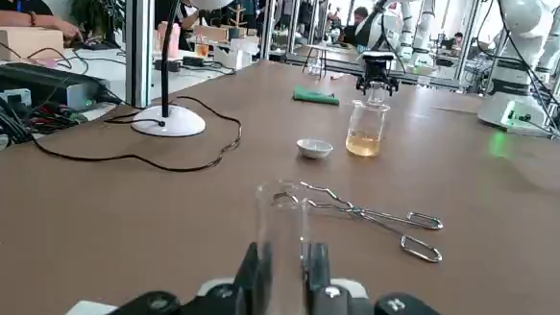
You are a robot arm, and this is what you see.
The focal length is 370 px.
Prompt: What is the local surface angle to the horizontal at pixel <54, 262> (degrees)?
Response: 0

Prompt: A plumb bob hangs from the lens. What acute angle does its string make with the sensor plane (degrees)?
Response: 21

